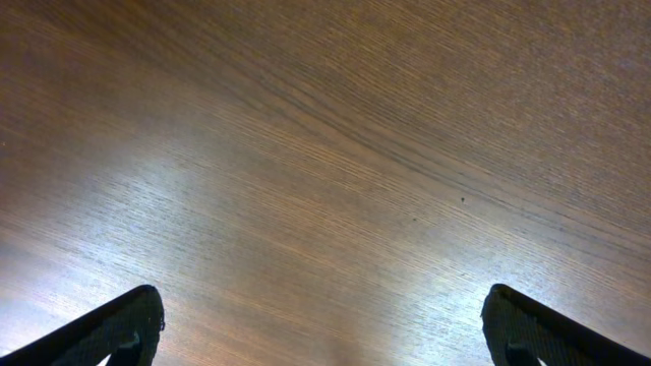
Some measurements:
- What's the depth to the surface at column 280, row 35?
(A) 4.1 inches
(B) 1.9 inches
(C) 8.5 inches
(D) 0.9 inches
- C
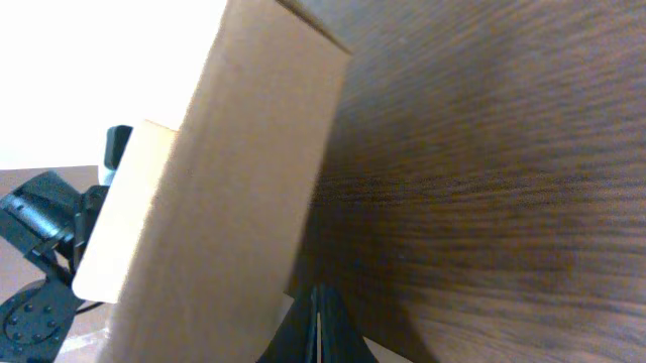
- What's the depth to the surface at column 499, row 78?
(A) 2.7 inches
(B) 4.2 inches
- B
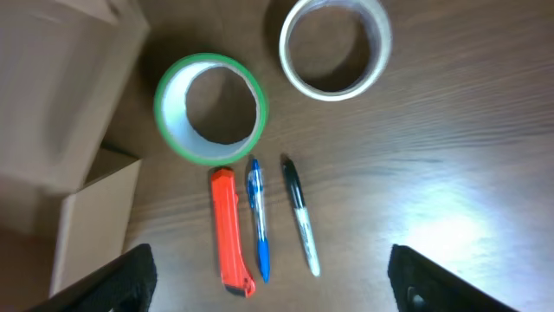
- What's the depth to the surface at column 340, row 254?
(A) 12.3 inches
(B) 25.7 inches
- A
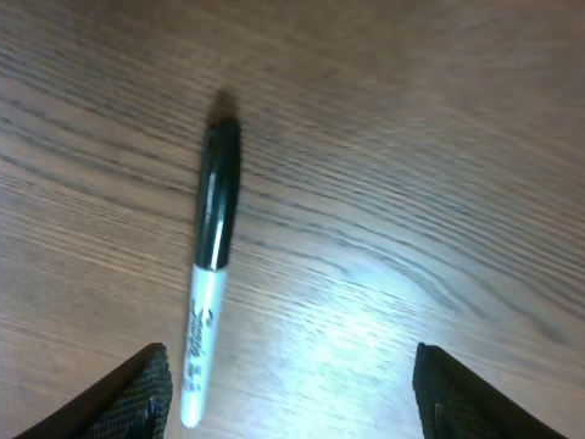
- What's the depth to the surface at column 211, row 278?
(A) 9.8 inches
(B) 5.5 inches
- B
